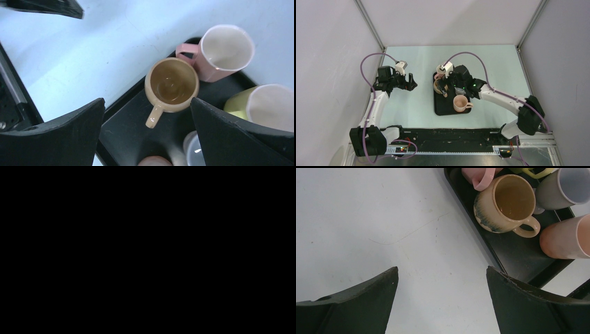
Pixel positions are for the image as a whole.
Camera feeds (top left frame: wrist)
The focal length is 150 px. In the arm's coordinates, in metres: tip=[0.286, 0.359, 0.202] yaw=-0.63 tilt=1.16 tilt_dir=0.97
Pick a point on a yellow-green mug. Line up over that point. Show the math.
Yellow-green mug: pixel (263, 103)
Spot straight below the gripper: (152, 110)
Gap right in the picture ≈ 0.175 m
Gap up in the picture ≈ 0.008 m
Picture right, in the arm's axes = (cos(yaw), sin(yaw)) = (cos(-0.63), sin(-0.63)) = (0.808, -0.589)
Picture up, in the arm's axes = (-sin(yaw), cos(yaw)) = (0.589, 0.808)
Move = gap right × picture right + gap up × picture up = 0.175 × (0.808, -0.589) + 0.008 × (0.589, 0.808) = (0.146, -0.097) m
Goal = tip + move = (0.286, 0.359) + (0.146, -0.097) = (0.432, 0.262) m
Length of the move = √(0.146² + (-0.097)²) = 0.175 m
Already lined up (within 0.02 m)? 0.175 ≥ 0.02, so no
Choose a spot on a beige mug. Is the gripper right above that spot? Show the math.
Beige mug: pixel (171, 83)
Spot straight below the gripper: (152, 110)
Gap right in the picture ≈ 0.039 m
Gap up in the picture ≈ 0.063 m
Picture right, in the arm's axes = (cos(yaw), sin(yaw)) = (cos(-0.63), sin(-0.63)) = (0.808, -0.589)
Picture up, in the arm's axes = (-sin(yaw), cos(yaw)) = (0.589, 0.808)
Move = gap right × picture right + gap up × picture up = 0.039 × (0.808, -0.589) + 0.063 × (0.589, 0.808) = (0.069, 0.028) m
Goal = tip + move = (0.286, 0.359) + (0.069, 0.028) = (0.355, 0.387) m
Length of the move = √(0.069² + 0.028²) = 0.074 m
Lined up (within 0.02 m)? 0.074 ≥ 0.02, so no
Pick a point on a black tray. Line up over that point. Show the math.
Black tray: pixel (131, 138)
Spot straight below the gripper: (152, 110)
Gap right in the picture ≈ -0.047 m
Gap up in the picture ≈ -0.051 m
Picture right, in the arm's axes = (cos(yaw), sin(yaw)) = (cos(-0.63), sin(-0.63)) = (0.808, -0.589)
Picture up, in the arm's axes = (-sin(yaw), cos(yaw)) = (0.589, 0.808)
Move = gap right × picture right + gap up × picture up = -0.047 × (0.808, -0.589) + (-0.051) × (0.589, 0.808) = (-0.068, -0.014) m
Goal = tip + move = (0.286, 0.359) + (-0.068, -0.014) = (0.218, 0.345) m
Length of the move = √((-0.068)² + (-0.014)²) = 0.069 m
Already lined up (within 0.02 m)? 0.069 ≥ 0.02, so no
